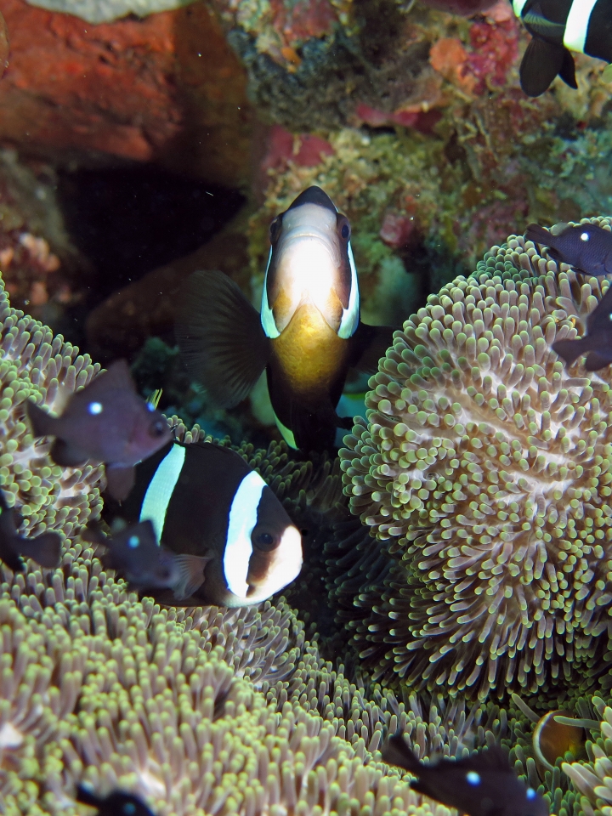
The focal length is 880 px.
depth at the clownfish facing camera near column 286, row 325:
23.5 cm
